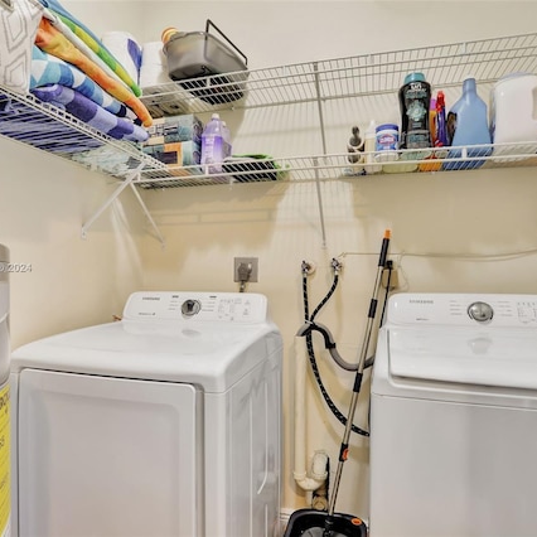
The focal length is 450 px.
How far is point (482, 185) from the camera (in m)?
1.64
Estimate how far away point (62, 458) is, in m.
1.13
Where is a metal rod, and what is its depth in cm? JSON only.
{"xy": [357, 378], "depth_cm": 157.8}
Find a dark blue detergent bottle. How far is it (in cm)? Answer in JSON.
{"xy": [468, 129], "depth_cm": 141.0}
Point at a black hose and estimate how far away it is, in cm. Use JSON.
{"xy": [313, 352], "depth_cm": 176.4}
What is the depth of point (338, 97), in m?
1.73
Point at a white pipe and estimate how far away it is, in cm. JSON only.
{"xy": [303, 429], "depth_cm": 178.9}
